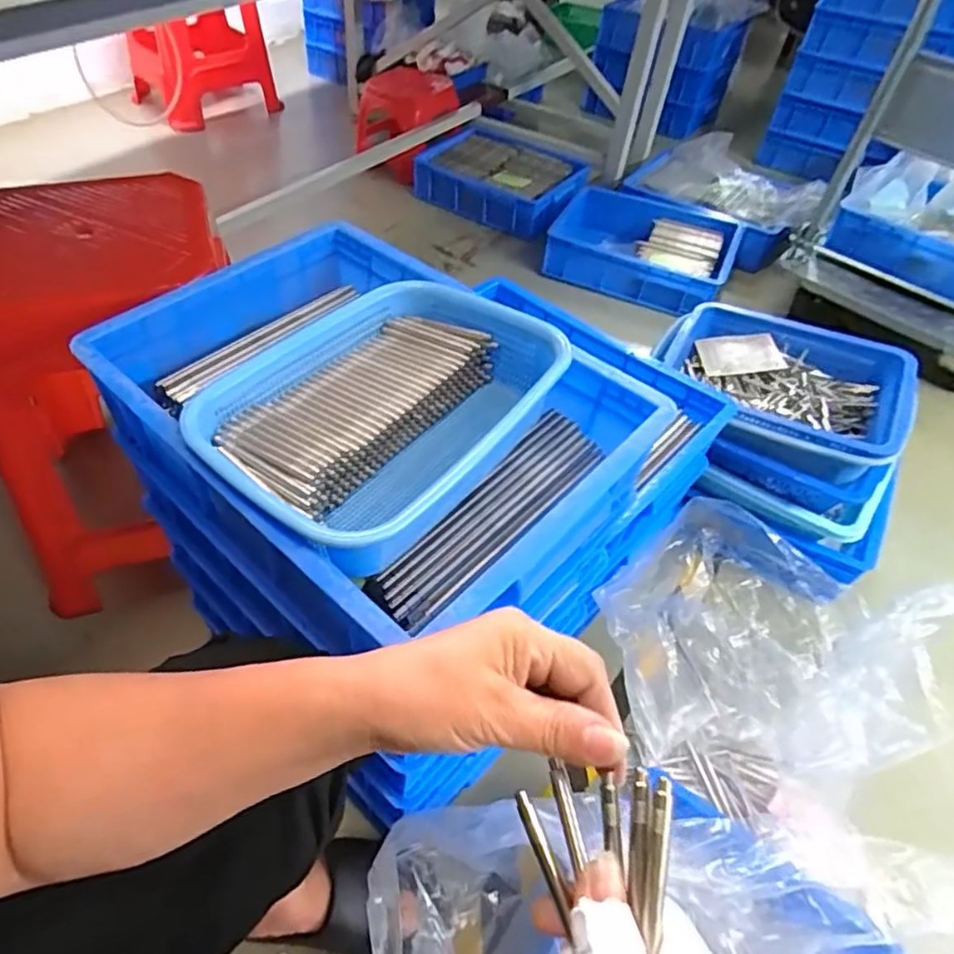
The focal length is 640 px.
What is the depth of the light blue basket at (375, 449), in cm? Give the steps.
Edge pixels: (262, 510), (488, 299)
Actual span ≈ 25.2 cm
Apparent span = sqrt((488 - 262)^2 + (510 - 299)^2) = 309 px
Distance = focal length * actual span / apparent span = 640 * 25.2 / 309 = 52.2 cm
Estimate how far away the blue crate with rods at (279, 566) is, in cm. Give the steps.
Edge pixels: (108, 413), (727, 413)
Actual span ≈ 52.9 cm
Apparent span = 727 - 108 = 619 px
Distance = focal length * actual span / apparent span = 640 * 52.9 / 619 = 54.7 cm
